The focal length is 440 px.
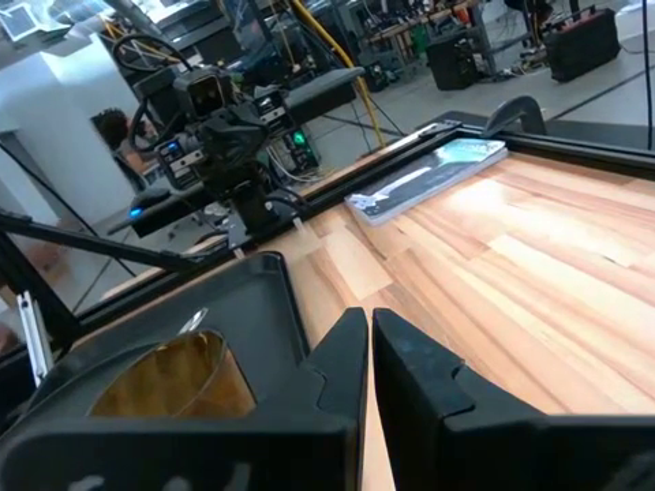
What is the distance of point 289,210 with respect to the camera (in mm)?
723

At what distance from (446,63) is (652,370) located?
483.6cm

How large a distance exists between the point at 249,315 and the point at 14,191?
5670 millimetres

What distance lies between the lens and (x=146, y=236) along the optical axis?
3.750 feet

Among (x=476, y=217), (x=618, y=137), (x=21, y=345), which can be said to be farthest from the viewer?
(x=618, y=137)

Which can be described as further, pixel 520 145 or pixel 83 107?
pixel 83 107

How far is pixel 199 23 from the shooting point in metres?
4.70

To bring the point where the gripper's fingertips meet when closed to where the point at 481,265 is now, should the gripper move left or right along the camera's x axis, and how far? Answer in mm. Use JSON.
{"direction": "right", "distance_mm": 131}

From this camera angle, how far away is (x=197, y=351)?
0.882 ft

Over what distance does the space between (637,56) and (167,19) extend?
14.366 ft

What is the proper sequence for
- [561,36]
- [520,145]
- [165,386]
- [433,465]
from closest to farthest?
[433,465]
[165,386]
[520,145]
[561,36]

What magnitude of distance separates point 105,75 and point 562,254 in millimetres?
5671

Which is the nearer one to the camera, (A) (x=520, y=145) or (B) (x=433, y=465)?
(B) (x=433, y=465)

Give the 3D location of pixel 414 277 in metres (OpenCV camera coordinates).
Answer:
(0.087, 0.032, 0.440)

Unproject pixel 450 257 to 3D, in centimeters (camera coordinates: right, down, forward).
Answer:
(12.4, 1.2, 44.1)

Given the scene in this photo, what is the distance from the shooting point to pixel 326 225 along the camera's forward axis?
669 millimetres

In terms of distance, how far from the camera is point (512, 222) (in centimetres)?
44.6

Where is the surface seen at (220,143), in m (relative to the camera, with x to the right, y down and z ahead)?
(-0.126, -0.120, 0.521)

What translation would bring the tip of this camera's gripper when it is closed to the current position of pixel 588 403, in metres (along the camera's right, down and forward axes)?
(0.141, 0.073, 0.144)

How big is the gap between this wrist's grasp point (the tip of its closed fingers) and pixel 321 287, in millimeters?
400

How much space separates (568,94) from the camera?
3166mm

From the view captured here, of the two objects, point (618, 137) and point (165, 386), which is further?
point (618, 137)

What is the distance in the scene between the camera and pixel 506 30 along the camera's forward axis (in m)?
4.53

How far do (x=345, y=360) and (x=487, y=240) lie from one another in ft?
1.30

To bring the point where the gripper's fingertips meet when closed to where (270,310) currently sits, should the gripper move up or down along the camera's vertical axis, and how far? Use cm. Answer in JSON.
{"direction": "down", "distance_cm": 5.5}

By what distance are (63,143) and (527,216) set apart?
5.77 meters

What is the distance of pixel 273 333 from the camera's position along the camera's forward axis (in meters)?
0.46
